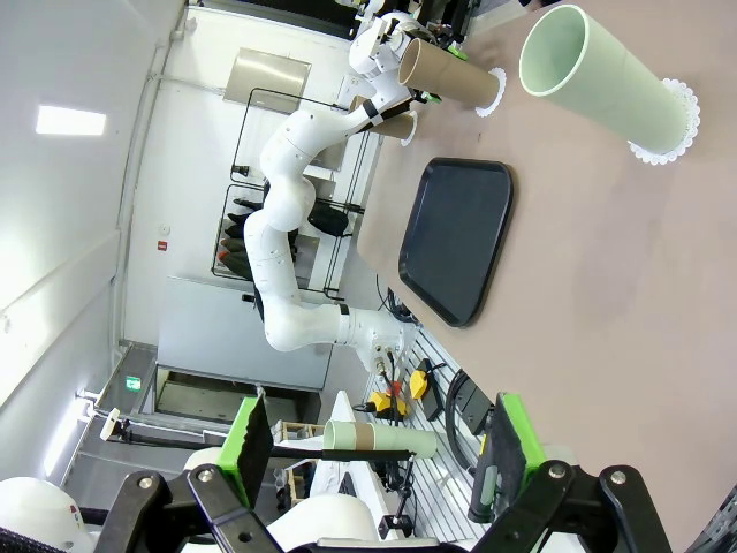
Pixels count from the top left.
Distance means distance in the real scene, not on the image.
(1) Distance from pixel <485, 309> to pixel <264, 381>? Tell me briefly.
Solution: distance from pixel <264, 381> to pixel <485, 309> is roughly 4.32 meters
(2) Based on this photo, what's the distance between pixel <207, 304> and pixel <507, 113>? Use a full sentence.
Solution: Pixel <507, 113> lies at a distance from pixel <207, 304> of about 4.11 meters.
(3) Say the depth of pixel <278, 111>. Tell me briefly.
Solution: The picture puts pixel <278, 111> at a depth of 4.15 meters.
